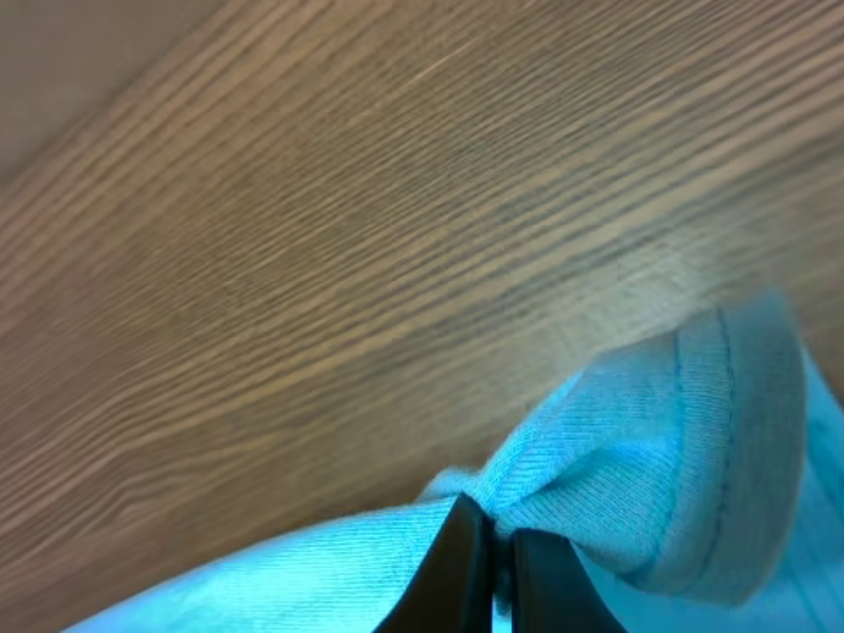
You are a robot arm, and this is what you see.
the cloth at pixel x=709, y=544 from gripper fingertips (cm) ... 7.2
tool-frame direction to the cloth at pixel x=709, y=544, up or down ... down
